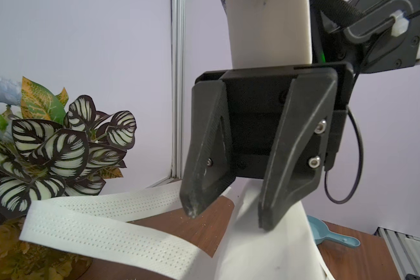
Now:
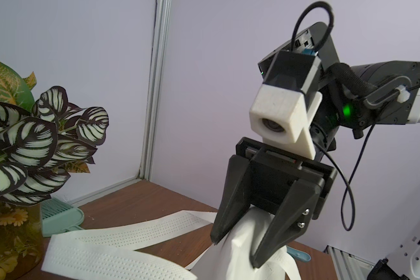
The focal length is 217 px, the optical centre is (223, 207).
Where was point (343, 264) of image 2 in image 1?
[400, 246]
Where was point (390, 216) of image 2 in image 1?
out of view
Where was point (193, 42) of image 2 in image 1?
[211, 30]
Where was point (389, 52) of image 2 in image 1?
out of view
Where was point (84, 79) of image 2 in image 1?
[111, 88]
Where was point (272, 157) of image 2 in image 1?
moved
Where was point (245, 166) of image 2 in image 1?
moved
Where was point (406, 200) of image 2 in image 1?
out of view
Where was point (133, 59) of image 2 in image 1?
[154, 59]
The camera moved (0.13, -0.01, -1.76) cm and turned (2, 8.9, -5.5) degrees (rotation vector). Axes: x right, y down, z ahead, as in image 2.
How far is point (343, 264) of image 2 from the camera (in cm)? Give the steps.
Same point in image 1: (400, 246)
Lens distortion: small, but non-square pixels can throw off triangulation
Depth ≈ 66.6 cm
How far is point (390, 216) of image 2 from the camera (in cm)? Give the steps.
Same point in image 1: out of view, so can't triangulate
Depth ≈ 64.4 cm
